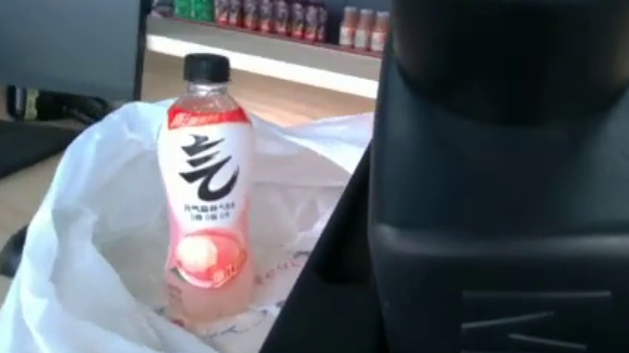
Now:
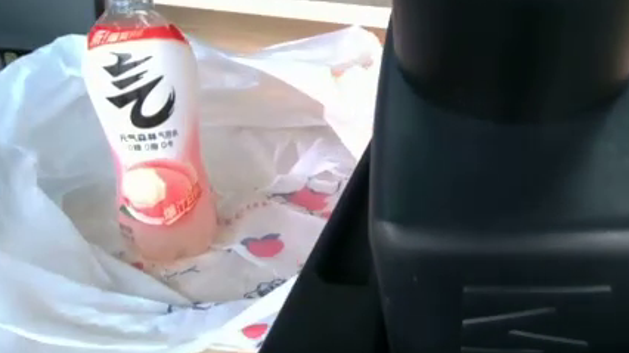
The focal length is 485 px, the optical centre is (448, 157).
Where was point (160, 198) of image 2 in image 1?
[211, 263]
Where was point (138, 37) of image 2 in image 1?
[214, 121]
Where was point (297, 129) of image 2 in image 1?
[317, 188]
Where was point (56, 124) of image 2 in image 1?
[115, 185]
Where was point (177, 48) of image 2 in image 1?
[244, 129]
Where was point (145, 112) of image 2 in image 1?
[211, 188]
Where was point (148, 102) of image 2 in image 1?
[215, 179]
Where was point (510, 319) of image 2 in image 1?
on the gripper
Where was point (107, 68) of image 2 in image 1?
[184, 148]
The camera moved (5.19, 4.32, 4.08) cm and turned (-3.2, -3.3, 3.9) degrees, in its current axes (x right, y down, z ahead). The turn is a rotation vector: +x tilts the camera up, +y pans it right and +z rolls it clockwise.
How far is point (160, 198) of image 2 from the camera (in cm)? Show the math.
Match in image 1: (211, 263)
Lens distortion: small
Corrected for the turn = (211, 263) rotated by (3.2, 3.3, -3.9) degrees = (254, 247)
Shift in x = 254 - 160 = 94 px
Pixels from centre = 254 - 448 = -194 px
Depth = (focal length * move right - pixels from centre * move ahead) / shift = (485 * 5.19 - (-194) * 4.08) / 94 = (2517.15 - (-791.52)) / 94 = 3308.67 / 94 = 35.2 cm
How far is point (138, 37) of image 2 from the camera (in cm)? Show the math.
Match in image 1: (214, 121)
Lens distortion: small
Corrected for the turn = (214, 121) rotated by (3.2, 3.3, -3.9) degrees = (244, 110)
Shift in x = 244 - 138 = 106 px
Pixels from centre = 244 - 448 = -204 px
Depth = (focal length * move right - pixels from centre * move ahead) / shift = (485 * 5.19 - (-204) * 4.08) / 106 = (2517.15 - (-832.32)) / 106 = 3349.47 / 106 = 31.6 cm
